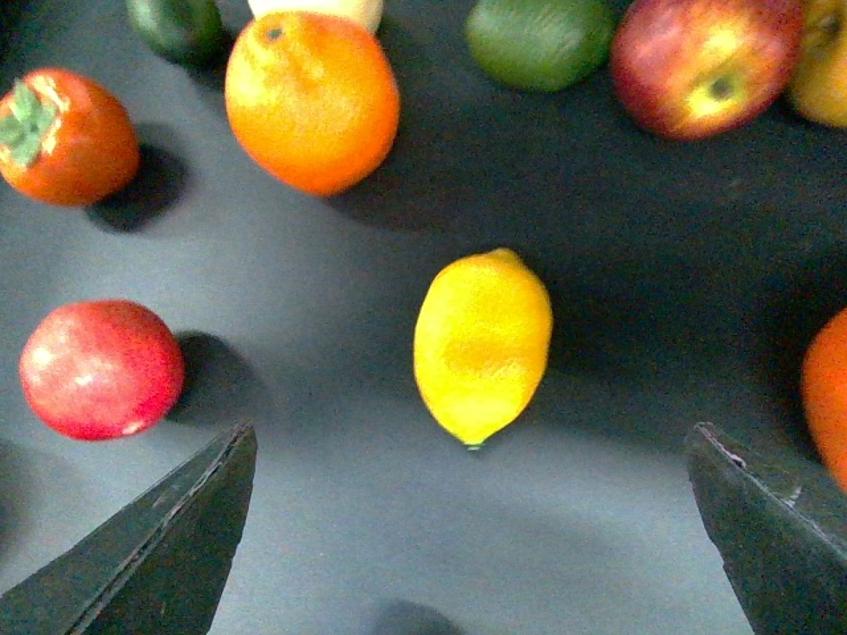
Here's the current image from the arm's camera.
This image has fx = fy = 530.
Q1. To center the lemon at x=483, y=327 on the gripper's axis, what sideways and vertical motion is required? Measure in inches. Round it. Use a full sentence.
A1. The in-plane displacement from the gripper axis to the lemon at x=483, y=327 amounts to 1 inch to the right and 2 inches down.

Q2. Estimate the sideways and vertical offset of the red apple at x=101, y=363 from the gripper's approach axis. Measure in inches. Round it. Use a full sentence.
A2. The sideways and vertical offset from the gripper's axis to the red apple at x=101, y=363 is 7 inches to the left and 3 inches down.

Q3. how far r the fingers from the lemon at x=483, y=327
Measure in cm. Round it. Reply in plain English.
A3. Straight-line range from the fingertips to the lemon at x=483, y=327: 14 centimeters.

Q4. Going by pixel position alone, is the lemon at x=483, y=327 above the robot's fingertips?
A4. Yes.

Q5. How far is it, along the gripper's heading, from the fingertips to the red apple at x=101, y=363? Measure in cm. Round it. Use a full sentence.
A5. Moving straight along its axis, the tool tip reaches the level of the red apple at x=101, y=363 after 15 centimeters.

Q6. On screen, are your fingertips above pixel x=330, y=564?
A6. Yes.

